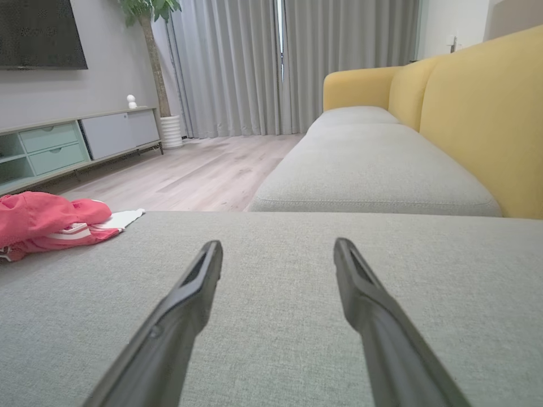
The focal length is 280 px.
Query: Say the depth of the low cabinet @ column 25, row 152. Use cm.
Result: 180.2 centimeters.
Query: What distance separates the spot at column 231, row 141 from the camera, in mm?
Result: 3601 millimeters.
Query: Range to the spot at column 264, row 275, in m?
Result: 0.293 meters.
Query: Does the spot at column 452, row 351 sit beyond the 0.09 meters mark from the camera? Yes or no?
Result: Yes.
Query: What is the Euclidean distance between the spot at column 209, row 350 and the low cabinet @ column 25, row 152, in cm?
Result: 226.2 centimeters.
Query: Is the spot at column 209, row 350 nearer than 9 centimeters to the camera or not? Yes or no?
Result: No.
